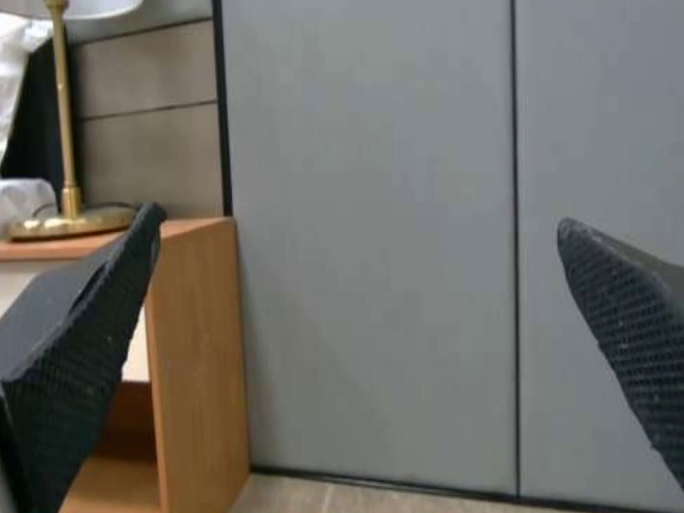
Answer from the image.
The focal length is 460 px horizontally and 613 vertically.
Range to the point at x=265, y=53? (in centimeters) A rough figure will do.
88
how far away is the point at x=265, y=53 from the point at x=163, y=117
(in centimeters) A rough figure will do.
25
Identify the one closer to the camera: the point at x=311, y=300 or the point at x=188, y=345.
point at x=188, y=345
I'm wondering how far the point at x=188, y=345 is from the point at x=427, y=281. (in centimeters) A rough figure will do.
43
